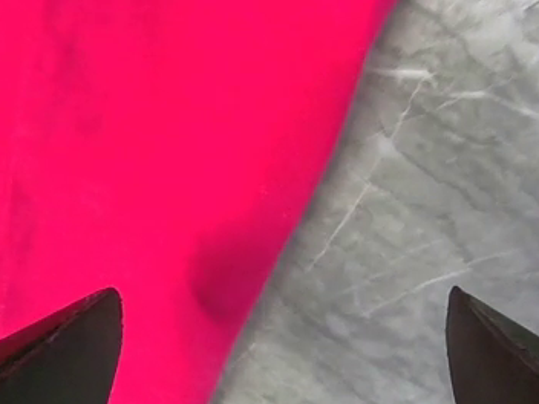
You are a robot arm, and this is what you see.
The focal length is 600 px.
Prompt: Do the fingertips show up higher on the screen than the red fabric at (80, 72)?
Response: No.

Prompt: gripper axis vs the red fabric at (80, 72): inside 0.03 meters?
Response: No.

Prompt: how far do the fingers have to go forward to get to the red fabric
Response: 0.055 meters.

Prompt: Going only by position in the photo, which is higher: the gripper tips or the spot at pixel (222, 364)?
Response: The gripper tips.

